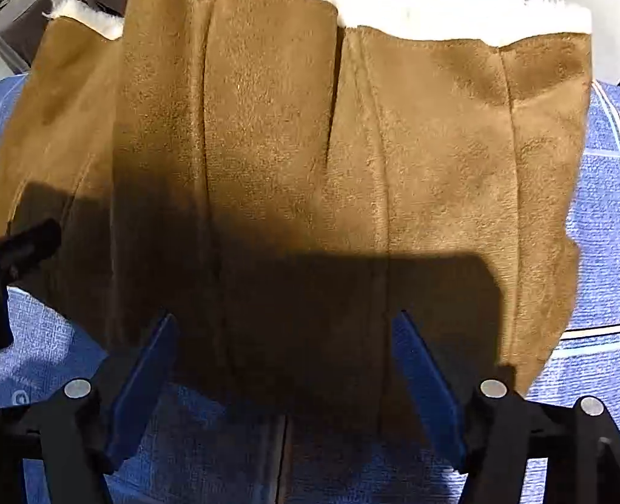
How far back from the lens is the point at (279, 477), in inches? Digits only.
8.4

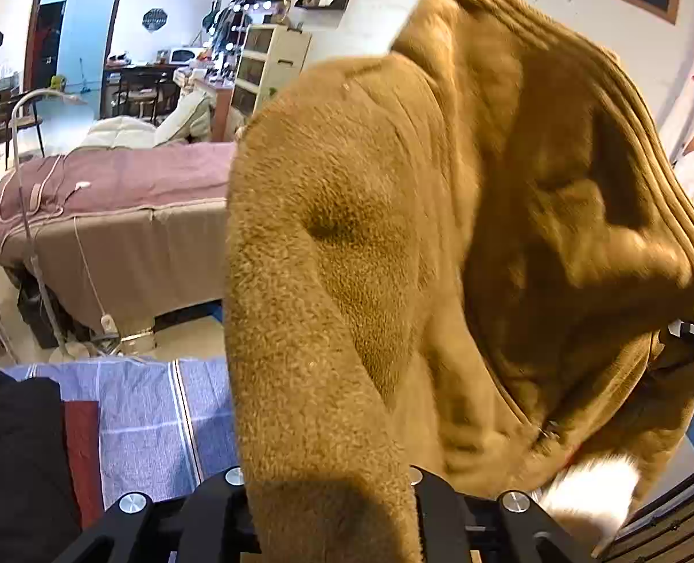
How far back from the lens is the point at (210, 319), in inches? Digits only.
60.6

